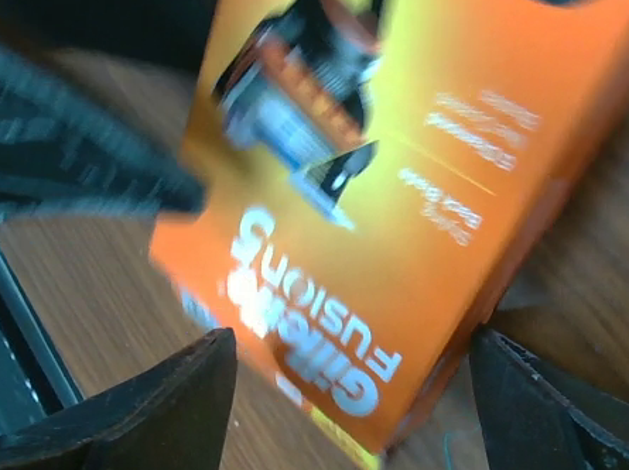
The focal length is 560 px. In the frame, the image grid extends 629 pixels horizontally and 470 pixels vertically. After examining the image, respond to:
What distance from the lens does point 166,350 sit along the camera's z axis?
0.232 meters

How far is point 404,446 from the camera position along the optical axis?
0.549ft

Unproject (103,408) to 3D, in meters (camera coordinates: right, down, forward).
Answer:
(-0.034, 0.028, 0.091)

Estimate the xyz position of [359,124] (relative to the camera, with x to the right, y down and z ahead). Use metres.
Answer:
(0.011, -0.026, 0.132)

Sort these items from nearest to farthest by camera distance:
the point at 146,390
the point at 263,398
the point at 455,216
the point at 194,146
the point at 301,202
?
the point at 146,390, the point at 455,216, the point at 301,202, the point at 194,146, the point at 263,398

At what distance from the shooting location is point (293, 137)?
14.5 cm

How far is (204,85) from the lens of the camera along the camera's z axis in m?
0.162

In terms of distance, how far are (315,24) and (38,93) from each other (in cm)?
6.3

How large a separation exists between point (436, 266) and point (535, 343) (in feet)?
0.130

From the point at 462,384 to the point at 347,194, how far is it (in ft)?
0.212

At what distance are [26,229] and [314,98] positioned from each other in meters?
0.205

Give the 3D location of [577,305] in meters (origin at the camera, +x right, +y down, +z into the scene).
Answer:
(0.065, 0.017, 0.132)

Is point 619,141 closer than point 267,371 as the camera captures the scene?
Yes

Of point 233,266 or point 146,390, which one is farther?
point 233,266

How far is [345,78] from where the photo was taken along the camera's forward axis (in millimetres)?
133

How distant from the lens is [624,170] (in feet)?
0.400

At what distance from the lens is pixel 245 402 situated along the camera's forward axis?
208mm

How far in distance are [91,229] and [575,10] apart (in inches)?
8.36

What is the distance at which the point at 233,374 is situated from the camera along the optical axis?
0.486ft

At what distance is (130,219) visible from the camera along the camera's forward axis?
0.765 ft

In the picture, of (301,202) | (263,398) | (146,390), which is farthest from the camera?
(263,398)

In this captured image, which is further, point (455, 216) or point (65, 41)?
point (65, 41)

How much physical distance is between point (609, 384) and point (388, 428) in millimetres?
56
